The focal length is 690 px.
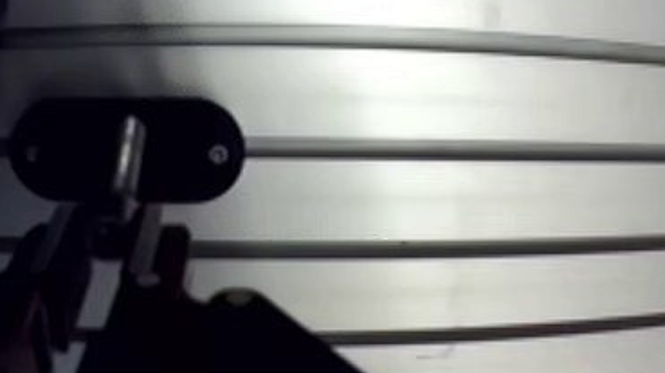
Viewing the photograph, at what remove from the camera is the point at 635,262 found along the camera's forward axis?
351 millimetres

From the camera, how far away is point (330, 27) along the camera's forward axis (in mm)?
292

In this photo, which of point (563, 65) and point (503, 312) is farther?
point (503, 312)

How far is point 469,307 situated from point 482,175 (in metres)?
0.071

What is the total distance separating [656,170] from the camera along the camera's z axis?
1.090 ft

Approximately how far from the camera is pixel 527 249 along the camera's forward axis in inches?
13.46

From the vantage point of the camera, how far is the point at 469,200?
0.324 metres

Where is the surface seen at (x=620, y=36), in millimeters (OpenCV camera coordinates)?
(139, -69, 303)

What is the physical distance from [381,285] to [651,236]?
0.154 metres

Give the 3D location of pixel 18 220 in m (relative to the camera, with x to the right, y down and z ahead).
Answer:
(-0.146, 0.017, 0.300)

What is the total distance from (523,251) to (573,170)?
4.8 centimetres

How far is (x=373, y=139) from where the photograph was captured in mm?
308

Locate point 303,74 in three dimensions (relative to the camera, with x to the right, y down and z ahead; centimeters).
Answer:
(-1.2, -4.8, 29.3)

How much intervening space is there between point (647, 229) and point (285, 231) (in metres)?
0.194

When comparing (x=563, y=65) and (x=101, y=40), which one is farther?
(x=563, y=65)

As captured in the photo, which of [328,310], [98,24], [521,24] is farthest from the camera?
[328,310]

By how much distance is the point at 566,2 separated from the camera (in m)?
0.295

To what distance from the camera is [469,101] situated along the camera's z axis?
30.7 cm

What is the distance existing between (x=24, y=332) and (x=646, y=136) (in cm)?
30.4

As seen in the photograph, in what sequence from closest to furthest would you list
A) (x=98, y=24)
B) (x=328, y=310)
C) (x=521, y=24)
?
(x=98, y=24)
(x=521, y=24)
(x=328, y=310)

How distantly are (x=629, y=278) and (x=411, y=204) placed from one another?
13.9cm

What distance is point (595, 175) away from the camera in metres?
0.329
